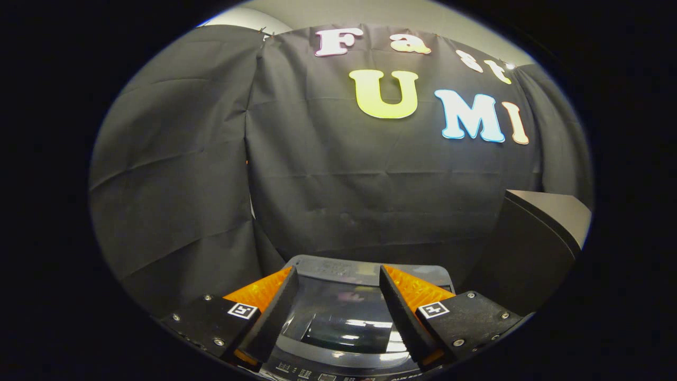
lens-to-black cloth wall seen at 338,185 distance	579 millimetres
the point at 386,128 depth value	540 millimetres
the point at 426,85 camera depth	480 millimetres
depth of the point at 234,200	522 millimetres
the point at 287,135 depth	522 millimetres
